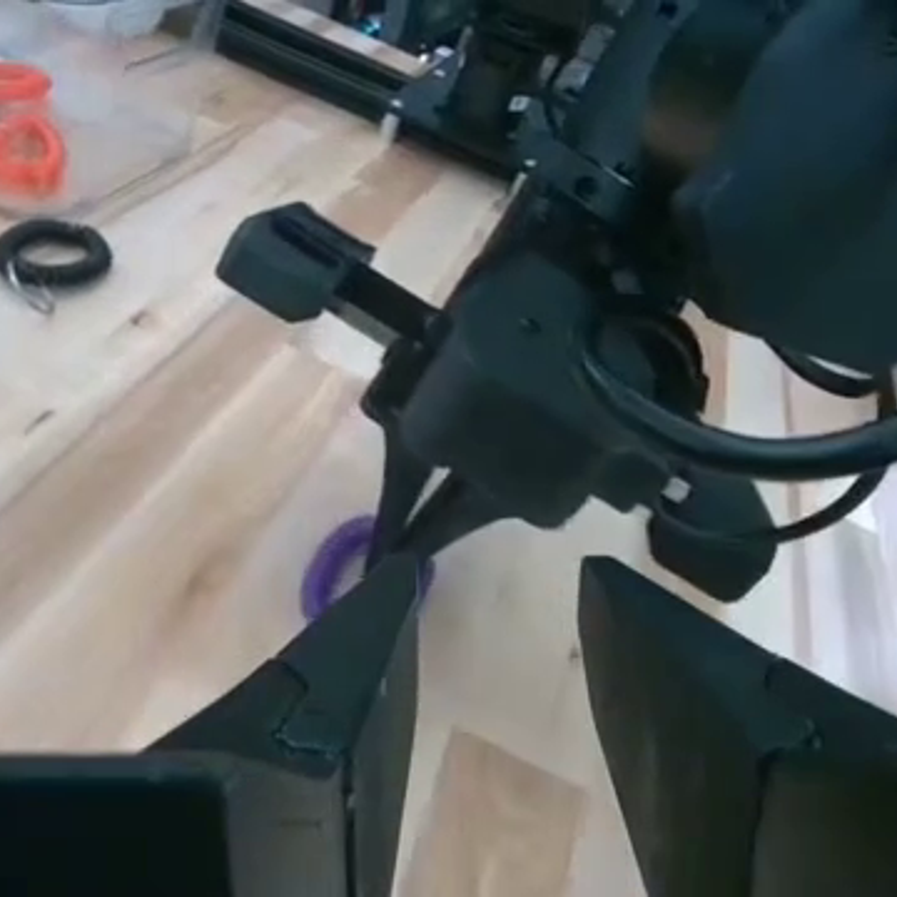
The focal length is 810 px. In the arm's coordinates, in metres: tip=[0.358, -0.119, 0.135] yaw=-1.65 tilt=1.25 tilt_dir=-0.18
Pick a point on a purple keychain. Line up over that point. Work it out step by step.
Purple keychain: at (345, 546)
Spot straight below the gripper: below the image
Offset right in the image ≈ -0.001 m
Offset up in the image ≈ 0.142 m
Image right, in the arm's axes = (cos(yaw), sin(yaw)) = (cos(-1.65), sin(-1.65)) = (-0.079, -0.997)
Image up, in the arm's axes = (-sin(yaw), cos(yaw)) = (0.997, -0.079)
Move = offset right × image right + offset up × image up = -0.001 × (-0.079, -0.997) + 0.142 × (0.997, -0.079) = (0.142, -0.010) m
Goal = tip + move = (0.358, -0.119) + (0.142, -0.010) = (0.500, -0.129) m
Length of the move = √(0.142² + (-0.010)²) = 0.142 m
Lined up already (within 0.02 m)? 0.142 ≥ 0.02, so no
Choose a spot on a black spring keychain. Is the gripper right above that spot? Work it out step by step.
Black spring keychain: at (36, 277)
Spot straight below the gripper: below the image
Offset right in the image ≈ -0.155 m
Offset up in the image ≈ 0.255 m
Image right, in the arm's axes = (cos(yaw), sin(yaw)) = (cos(-1.65), sin(-1.65)) = (-0.079, -0.997)
Image up, in the arm's axes = (-sin(yaw), cos(yaw)) = (0.997, -0.079)
Move = offset right × image right + offset up × image up = -0.155 × (-0.079, -0.997) + 0.255 × (0.997, -0.079) = (0.266, 0.134) m
Goal = tip + move = (0.358, -0.119) + (0.266, 0.134) = (0.624, 0.015) m
Length of the move = √(0.266² + 0.134²) = 0.298 m
Lined up (within 0.02 m)? 0.298 ≥ 0.02, so no
